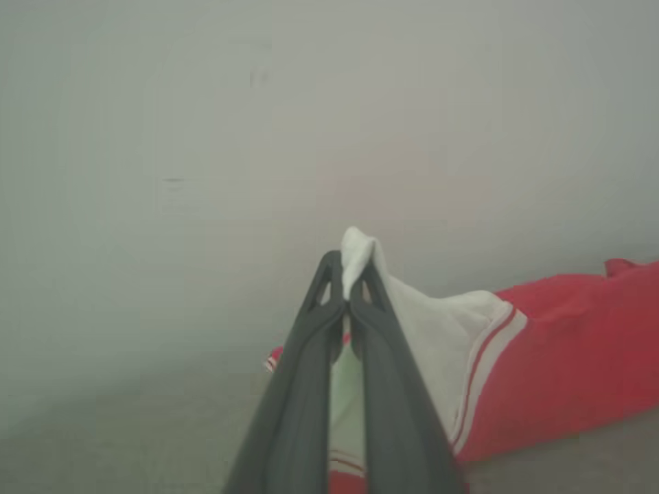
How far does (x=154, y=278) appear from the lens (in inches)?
16.90

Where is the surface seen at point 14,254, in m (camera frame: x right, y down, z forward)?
(-0.360, 0.009, 0.397)

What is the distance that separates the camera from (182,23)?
1.050 ft

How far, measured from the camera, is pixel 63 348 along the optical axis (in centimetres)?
45.9

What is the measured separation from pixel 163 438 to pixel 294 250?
0.233 m

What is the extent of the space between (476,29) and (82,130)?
0.433 m

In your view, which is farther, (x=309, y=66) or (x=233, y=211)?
(x=233, y=211)

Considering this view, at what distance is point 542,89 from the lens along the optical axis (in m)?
0.384

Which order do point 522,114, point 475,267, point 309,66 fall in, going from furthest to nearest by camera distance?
1. point 475,267
2. point 522,114
3. point 309,66

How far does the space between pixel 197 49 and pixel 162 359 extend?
0.395 metres

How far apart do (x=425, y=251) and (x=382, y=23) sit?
284mm

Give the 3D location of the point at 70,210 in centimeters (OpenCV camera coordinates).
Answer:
(-28.4, -4.1, 38.2)

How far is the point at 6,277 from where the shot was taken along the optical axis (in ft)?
1.339

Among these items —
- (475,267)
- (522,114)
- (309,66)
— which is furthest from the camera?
(475,267)

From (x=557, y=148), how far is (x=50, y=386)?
771mm

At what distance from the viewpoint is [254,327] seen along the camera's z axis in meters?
0.477

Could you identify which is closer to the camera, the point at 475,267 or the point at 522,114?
the point at 522,114

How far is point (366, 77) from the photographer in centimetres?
35.8

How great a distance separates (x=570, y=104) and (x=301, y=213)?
0.376 metres

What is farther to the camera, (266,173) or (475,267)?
(475,267)

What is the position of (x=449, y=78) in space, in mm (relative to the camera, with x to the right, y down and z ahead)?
(138, -195, 367)

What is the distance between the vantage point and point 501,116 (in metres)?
0.393

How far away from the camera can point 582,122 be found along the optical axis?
40.9 centimetres
